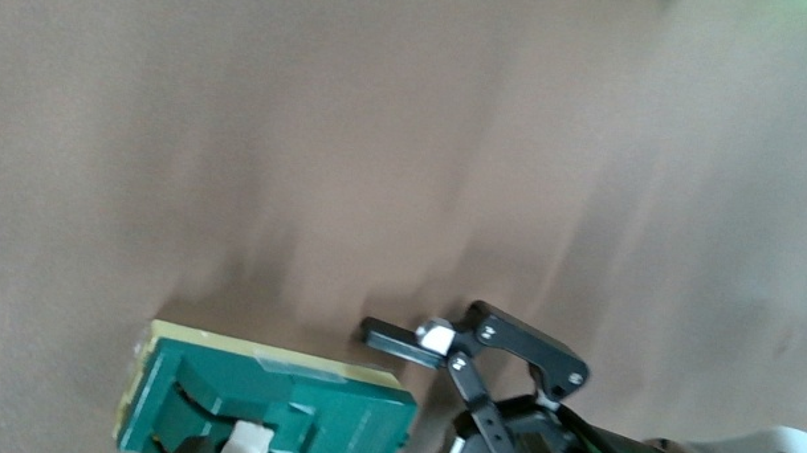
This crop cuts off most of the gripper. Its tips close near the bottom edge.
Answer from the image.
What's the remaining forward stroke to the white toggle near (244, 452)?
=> 8 millimetres
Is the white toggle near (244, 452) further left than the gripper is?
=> yep
